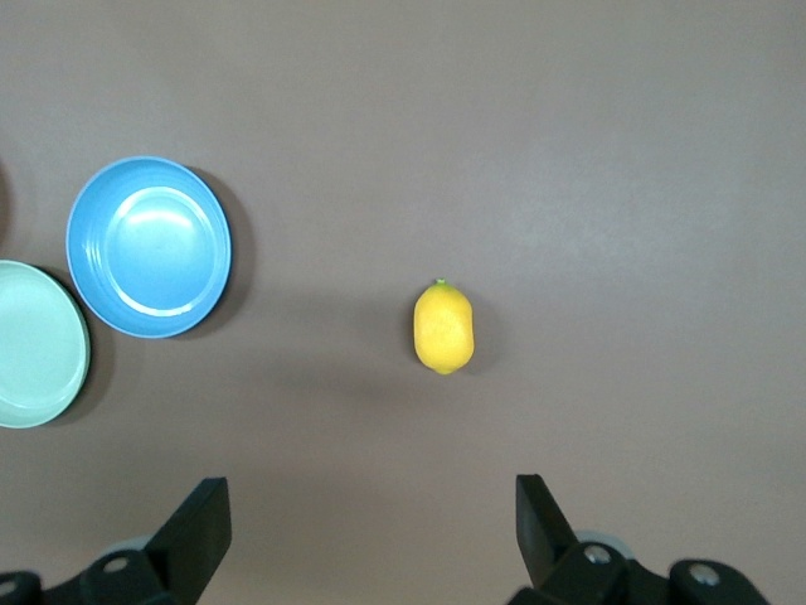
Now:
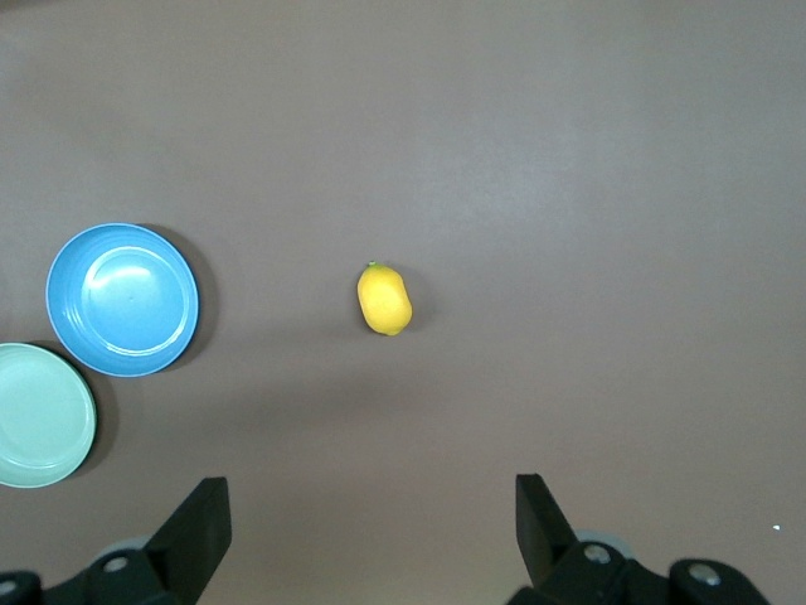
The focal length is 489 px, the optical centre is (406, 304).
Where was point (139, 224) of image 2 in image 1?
[188, 167]
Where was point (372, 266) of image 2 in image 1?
[439, 285]
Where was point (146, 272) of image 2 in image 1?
[182, 223]
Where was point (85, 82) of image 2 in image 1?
out of view
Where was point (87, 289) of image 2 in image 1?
[115, 225]
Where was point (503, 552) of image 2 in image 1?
out of view
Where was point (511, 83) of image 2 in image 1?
[673, 105]
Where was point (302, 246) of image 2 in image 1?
[364, 239]
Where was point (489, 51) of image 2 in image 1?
[655, 58]
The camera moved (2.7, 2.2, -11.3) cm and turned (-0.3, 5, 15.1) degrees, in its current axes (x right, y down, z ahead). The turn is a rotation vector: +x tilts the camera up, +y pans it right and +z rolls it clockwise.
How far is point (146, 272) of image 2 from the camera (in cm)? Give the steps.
Match in image 1: (182, 223)
Lens distortion: small
Corrected for the turn = (182, 223) rotated by (0.3, -5, -15.1) degrees = (114, 286)
Shift in x = 114 - 146 = -32 px
Pixels from centre = 114 - 406 = -292 px
Depth = (focal length · move right - pixels from centre · move ahead) / shift = (489 · 2.7 - (-292) · (-11.3)) / (-32) = (1320.3 - 3299.6) / (-32) = -1979.3 / (-32) = 61.9 cm
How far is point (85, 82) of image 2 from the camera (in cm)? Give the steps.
Match in image 1: out of view, so can't triangulate
Estimated depth ≈ 60.9 cm
